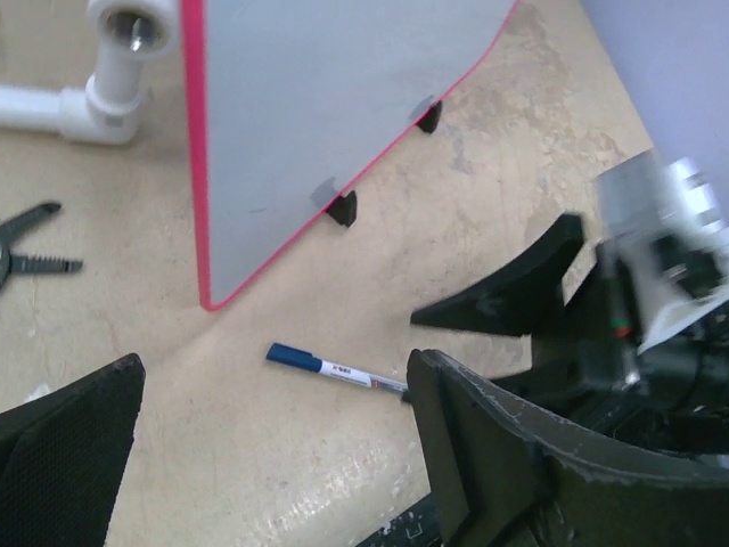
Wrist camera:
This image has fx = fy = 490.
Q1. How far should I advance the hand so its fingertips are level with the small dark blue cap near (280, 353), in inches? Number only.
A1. 4.5

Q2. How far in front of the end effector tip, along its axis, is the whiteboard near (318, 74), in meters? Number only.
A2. 0.140

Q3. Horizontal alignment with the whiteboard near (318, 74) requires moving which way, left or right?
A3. right

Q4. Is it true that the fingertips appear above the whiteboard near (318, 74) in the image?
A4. no

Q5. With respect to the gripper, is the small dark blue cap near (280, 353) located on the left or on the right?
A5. left

